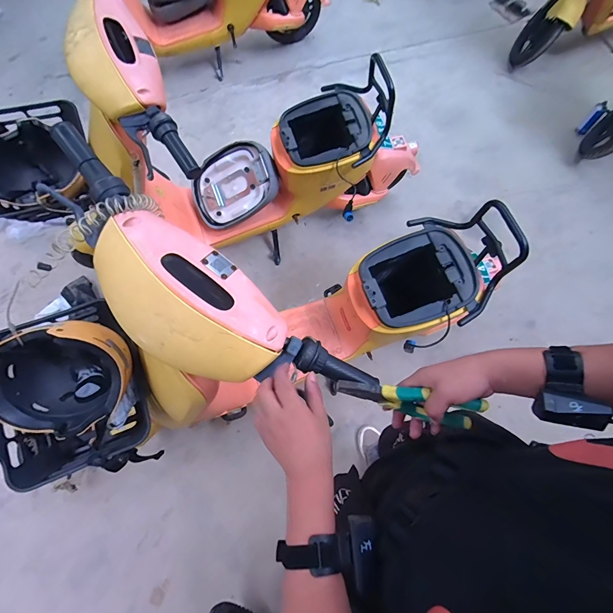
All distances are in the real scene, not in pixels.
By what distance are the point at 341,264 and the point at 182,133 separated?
1.14 m

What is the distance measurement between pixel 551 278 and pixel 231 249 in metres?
1.58

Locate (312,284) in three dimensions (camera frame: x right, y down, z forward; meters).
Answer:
(0.030, -0.107, 1.646)

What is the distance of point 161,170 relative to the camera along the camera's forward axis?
1369 mm

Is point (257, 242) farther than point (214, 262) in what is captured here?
Yes

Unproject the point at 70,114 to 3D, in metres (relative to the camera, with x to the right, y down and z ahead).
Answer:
(-0.652, -0.531, 0.938)

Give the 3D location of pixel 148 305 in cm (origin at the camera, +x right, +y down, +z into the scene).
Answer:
(-21.4, -0.2, 46.0)

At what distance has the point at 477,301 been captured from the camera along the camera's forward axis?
3.121 feet

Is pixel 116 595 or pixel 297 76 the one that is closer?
pixel 116 595

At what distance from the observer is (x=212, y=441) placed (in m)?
1.34

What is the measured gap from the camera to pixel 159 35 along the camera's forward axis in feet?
5.68

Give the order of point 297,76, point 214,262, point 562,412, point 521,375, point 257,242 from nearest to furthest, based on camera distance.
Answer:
point 562,412, point 521,375, point 214,262, point 257,242, point 297,76

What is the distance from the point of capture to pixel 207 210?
4.452 feet

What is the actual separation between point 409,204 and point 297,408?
1551mm

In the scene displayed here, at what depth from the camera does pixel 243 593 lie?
1.18m

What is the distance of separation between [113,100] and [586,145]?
2031mm

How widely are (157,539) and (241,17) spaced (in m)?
2.36

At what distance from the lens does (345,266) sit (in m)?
1.66

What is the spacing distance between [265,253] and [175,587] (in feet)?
4.42

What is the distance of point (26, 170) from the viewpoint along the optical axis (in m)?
0.90

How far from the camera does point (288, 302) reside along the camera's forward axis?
1616 mm

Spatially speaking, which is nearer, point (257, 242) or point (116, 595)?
point (116, 595)

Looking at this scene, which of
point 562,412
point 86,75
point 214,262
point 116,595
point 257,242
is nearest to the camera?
point 562,412
